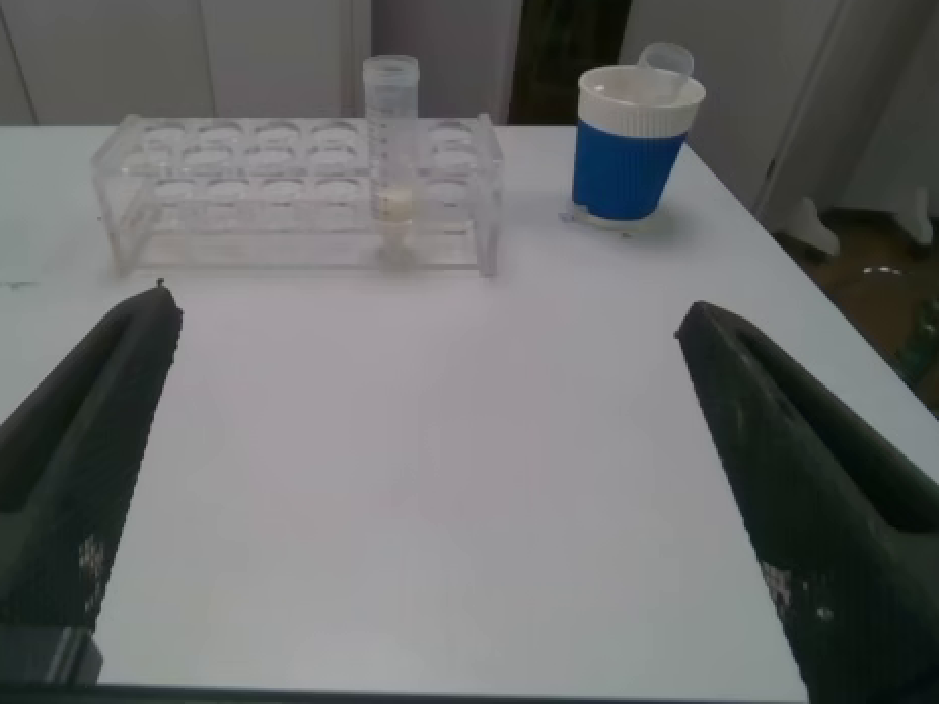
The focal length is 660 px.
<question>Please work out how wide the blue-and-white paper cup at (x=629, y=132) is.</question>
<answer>0.064 meters</answer>
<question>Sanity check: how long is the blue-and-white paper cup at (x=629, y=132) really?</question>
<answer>0.101 meters</answer>
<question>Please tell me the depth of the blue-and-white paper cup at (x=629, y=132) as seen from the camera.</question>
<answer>0.407 meters</answer>
